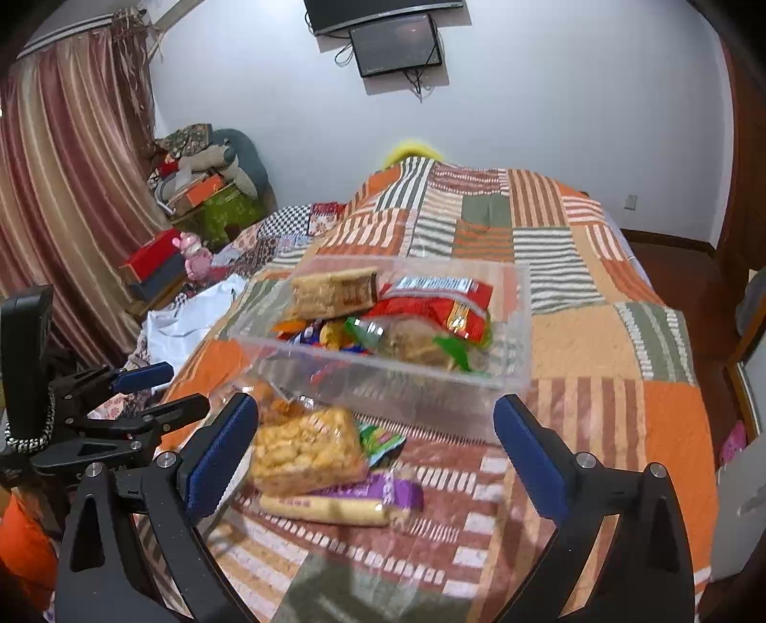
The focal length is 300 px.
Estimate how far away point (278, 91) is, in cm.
121.3
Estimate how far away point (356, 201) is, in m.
0.81
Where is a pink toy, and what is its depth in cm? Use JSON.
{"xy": [193, 253], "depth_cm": 95.1}
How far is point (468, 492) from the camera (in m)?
0.17
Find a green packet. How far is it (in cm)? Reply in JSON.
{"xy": [380, 438], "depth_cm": 20.6}
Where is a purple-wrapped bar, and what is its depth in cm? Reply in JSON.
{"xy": [344, 503], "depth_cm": 16.1}
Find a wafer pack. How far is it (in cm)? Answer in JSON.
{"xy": [332, 292], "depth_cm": 24.5}
